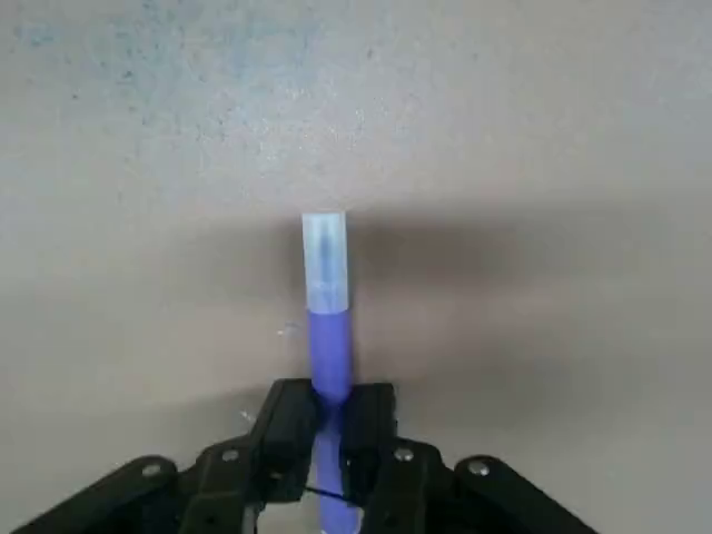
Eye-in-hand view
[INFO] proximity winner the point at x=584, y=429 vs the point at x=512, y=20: the point at x=512, y=20
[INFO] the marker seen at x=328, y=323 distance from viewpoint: 142 mm
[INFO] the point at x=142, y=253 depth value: 163 mm
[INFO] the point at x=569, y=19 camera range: 143 mm
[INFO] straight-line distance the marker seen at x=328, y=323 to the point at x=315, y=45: 95 mm
